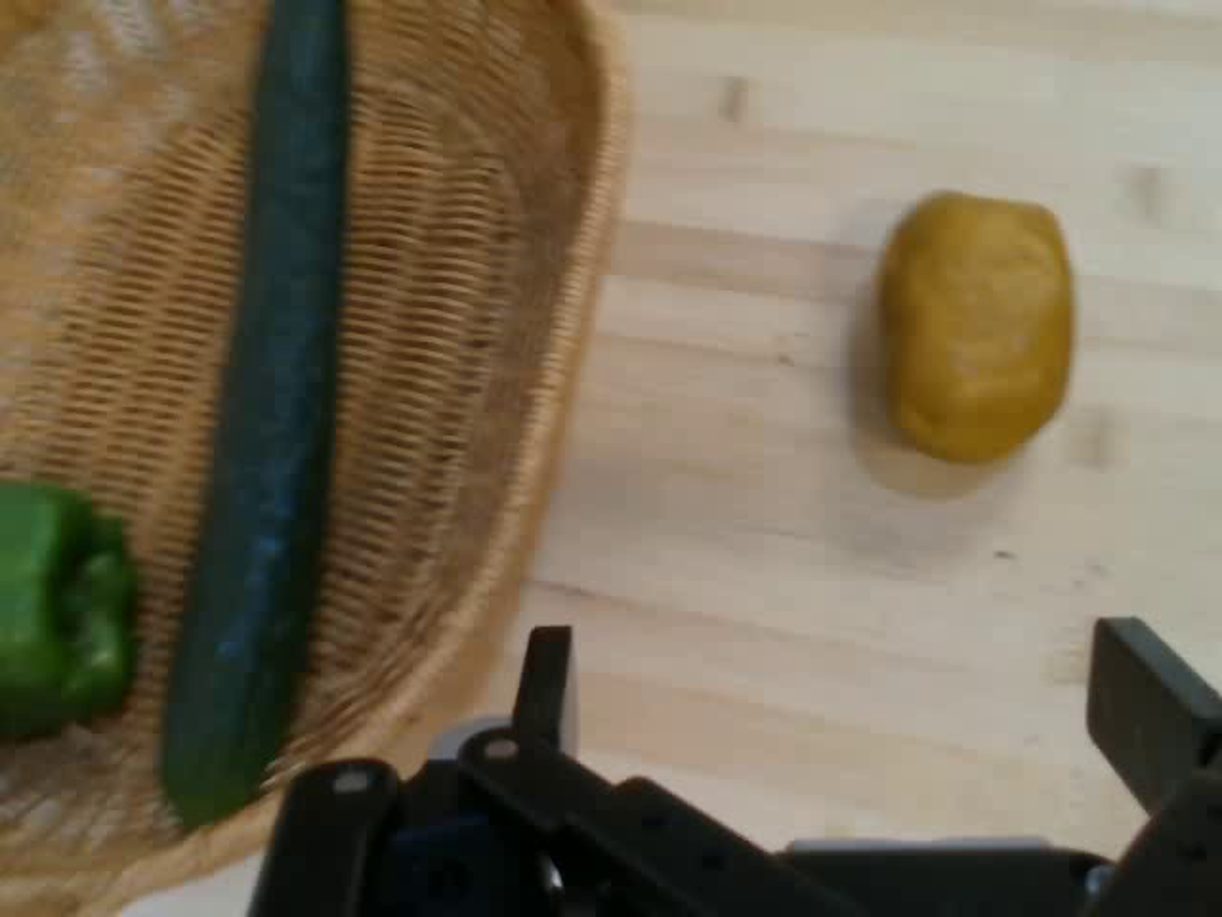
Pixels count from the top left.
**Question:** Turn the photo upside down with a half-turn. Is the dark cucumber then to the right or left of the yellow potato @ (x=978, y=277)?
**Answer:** right

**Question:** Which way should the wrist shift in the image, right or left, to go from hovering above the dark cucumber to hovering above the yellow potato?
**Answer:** right

